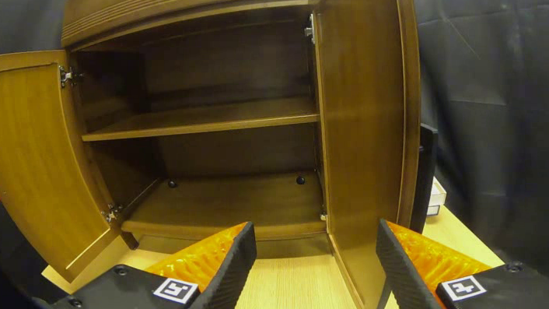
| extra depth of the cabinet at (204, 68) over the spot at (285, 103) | 117 mm. |
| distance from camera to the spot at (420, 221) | 170 mm. |
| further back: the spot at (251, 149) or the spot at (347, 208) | The spot at (251, 149). |
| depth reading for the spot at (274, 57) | 592 mm. |
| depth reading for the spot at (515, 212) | 526 mm. |
